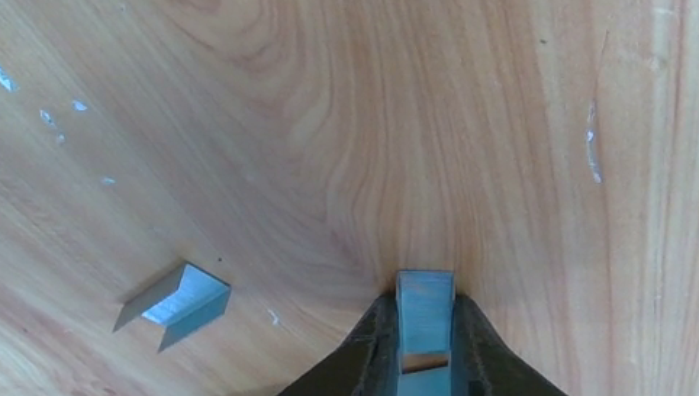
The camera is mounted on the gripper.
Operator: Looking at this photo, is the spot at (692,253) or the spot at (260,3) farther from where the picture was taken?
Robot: the spot at (692,253)
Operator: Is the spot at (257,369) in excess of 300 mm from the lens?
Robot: no
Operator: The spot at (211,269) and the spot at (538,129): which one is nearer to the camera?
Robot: the spot at (538,129)
